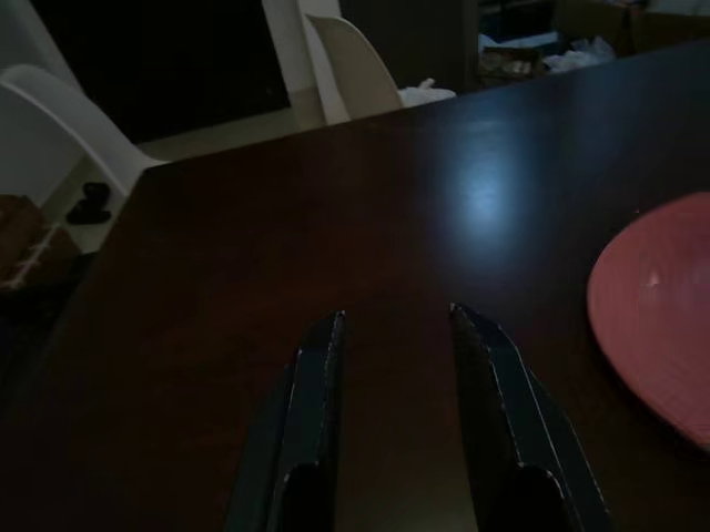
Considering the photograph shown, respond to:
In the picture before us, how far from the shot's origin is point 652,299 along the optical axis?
27.5 centimetres

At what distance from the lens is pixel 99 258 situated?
1.402ft

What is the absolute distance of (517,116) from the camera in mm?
481

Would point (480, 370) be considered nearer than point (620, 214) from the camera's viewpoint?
Yes

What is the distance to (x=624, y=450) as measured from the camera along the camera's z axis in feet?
0.73

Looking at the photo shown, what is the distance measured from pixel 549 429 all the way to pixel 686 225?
306 mm

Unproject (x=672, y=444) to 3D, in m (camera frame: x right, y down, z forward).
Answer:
(0.151, 0.088, 0.220)

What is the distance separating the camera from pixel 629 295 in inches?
10.92

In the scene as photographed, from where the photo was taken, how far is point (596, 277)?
28.7 cm

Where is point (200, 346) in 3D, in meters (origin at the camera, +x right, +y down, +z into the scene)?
(-0.114, 0.058, 0.322)

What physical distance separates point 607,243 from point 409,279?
0.14m

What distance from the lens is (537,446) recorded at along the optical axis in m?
0.07

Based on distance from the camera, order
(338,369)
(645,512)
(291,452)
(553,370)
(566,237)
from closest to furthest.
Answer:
(291,452) < (338,369) < (645,512) < (553,370) < (566,237)

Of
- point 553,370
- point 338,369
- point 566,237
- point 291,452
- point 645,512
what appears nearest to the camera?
point 291,452

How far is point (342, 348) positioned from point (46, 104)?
992 mm

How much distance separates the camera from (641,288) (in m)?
0.28

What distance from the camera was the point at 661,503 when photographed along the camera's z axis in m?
0.20

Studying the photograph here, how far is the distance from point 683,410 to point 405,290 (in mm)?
172

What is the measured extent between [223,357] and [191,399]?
0.03 metres

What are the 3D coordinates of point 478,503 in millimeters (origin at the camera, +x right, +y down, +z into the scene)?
(20, 42, 79)

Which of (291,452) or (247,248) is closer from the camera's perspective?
(291,452)

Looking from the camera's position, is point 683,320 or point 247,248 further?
point 247,248

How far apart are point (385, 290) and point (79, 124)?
0.85 m
